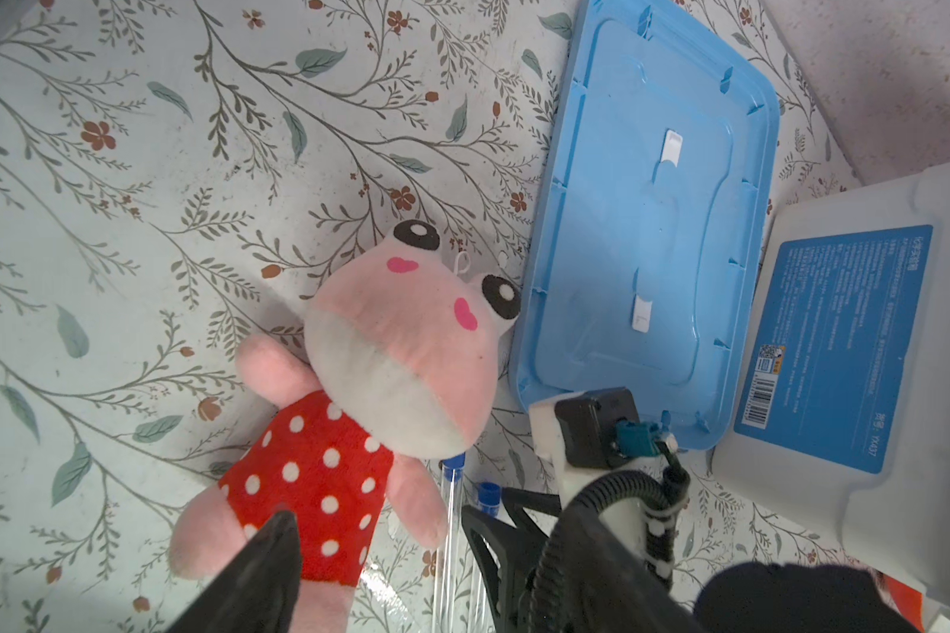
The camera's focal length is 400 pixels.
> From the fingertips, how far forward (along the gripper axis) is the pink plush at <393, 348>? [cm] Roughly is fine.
That'd be 9 cm.
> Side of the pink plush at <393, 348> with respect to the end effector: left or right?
I'm going with left.
